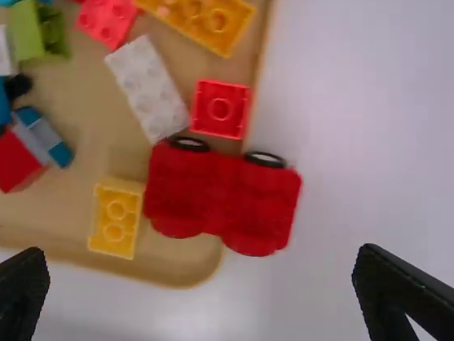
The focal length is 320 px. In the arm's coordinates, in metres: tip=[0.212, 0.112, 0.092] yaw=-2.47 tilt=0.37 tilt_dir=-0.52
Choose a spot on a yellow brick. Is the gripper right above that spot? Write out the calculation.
Yellow brick: pixel (116, 223)
Going straight down, the gripper lands at: (224, 187)
Gap right in the image ≈ -0.072 m
Gap up in the image ≈ -0.028 m
Image right, in the arm's axes = (cos(yaw), sin(yaw)) = (cos(-2.47), sin(-2.47)) = (-0.783, -0.622)
Image up, in the arm's axes = (-sin(yaw), cos(yaw)) = (0.622, -0.783)
Move = gap right × image right + gap up × image up = -0.072 × (-0.783, -0.622) + (-0.028) × (0.622, -0.783) = (0.039, 0.067) m
Target = tip + move = (0.212, 0.112) + (0.039, 0.067) = (0.251, 0.179) m
Distance to move = √(0.039² + 0.067²) = 0.078 m
Lined up (within 0.02 m)? 0.078 ≥ 0.02, so no
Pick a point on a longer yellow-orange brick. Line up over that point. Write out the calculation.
Longer yellow-orange brick: pixel (193, 5)
Going straight down, the gripper lands at: (224, 187)
Gap right in the image ≈ -0.018 m
Gap up in the image ≈ 0.105 m
Image right, in the arm's axes = (cos(yaw), sin(yaw)) = (cos(-2.47), sin(-2.47)) = (-0.783, -0.622)
Image up, in the arm's axes = (-sin(yaw), cos(yaw)) = (0.622, -0.783)
Move = gap right × image right + gap up × image up = -0.018 × (-0.783, -0.622) + 0.105 × (0.622, -0.783) = (0.079, -0.071) m
Target = tip + move = (0.212, 0.112) + (0.079, -0.071) = (0.291, 0.041) m
Distance to move = √(0.079² + (-0.071)²) = 0.106 m
Already lined up (within 0.02 m)? 0.106 ≥ 0.02, so no
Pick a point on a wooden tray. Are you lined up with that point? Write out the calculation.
Wooden tray: pixel (80, 263)
Going straight down, the gripper lands at: (224, 187)
Gap right in the image ≈ -0.110 m
Gap up in the image ≈ -0.067 m
Image right, in the arm's axes = (cos(yaw), sin(yaw)) = (cos(-2.47), sin(-2.47)) = (-0.783, -0.622)
Image up, in the arm's axes = (-sin(yaw), cos(yaw)) = (0.622, -0.783)
Move = gap right × image right + gap up × image up = -0.110 × (-0.783, -0.622) + (-0.067) × (0.622, -0.783) = (0.044, 0.121) m
Target = tip + move = (0.212, 0.112) + (0.044, 0.121) = (0.256, 0.233) m
Distance to move = √(0.044² + 0.121²) = 0.129 m
Lined up (within 0.02 m)? 0.129 ≥ 0.02, so no
